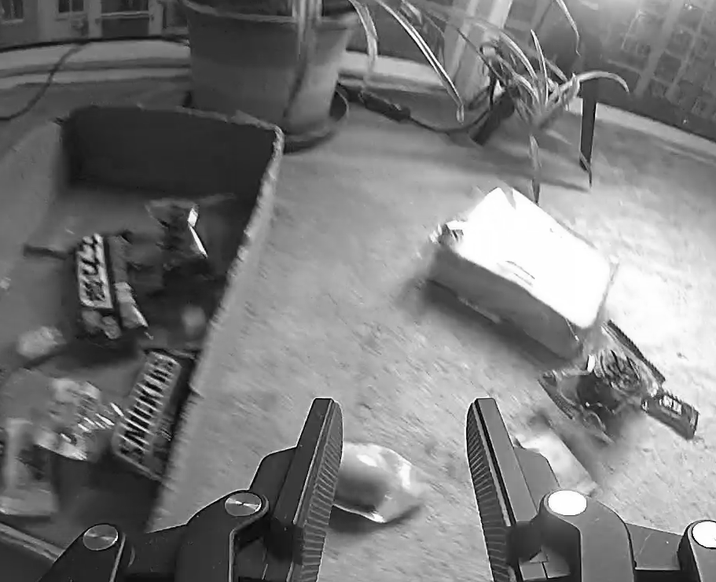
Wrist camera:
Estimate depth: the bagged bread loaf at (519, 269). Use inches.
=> About 11.1 in from the camera.
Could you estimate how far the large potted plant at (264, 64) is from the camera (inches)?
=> The depth is 12.8 in.
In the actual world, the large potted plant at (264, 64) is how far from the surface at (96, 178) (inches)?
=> It comes to 5.9 in.
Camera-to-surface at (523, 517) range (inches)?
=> Depth: 2.8 in.
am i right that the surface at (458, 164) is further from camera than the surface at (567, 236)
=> Yes
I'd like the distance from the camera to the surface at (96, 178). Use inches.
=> Depth: 12.3 in.
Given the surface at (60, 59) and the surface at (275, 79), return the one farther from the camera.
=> the surface at (60, 59)
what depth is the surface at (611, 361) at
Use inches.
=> Approximately 9.7 in.
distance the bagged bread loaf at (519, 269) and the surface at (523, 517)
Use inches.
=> Best guess: 8.9 in.
